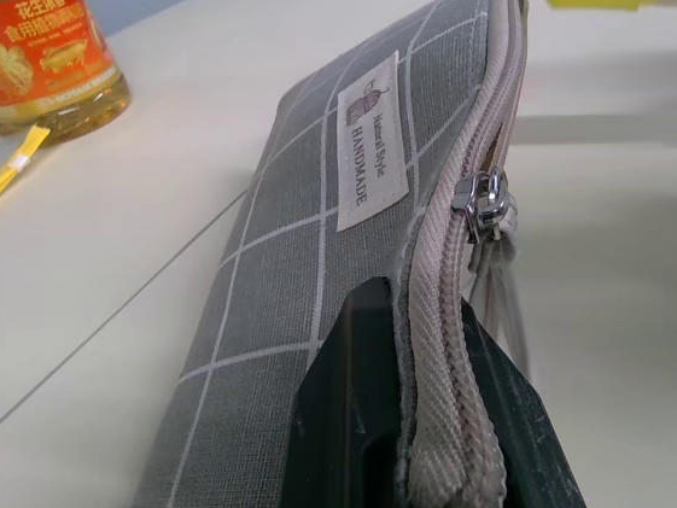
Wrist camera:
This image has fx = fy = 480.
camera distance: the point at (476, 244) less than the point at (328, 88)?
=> Yes
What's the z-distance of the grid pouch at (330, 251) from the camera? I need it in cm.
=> 12.5
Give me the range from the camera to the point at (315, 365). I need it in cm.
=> 7.2
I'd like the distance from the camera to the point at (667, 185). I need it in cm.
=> 19.0
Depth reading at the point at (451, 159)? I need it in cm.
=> 9.5
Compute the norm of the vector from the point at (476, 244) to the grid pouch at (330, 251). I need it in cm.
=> 4.6
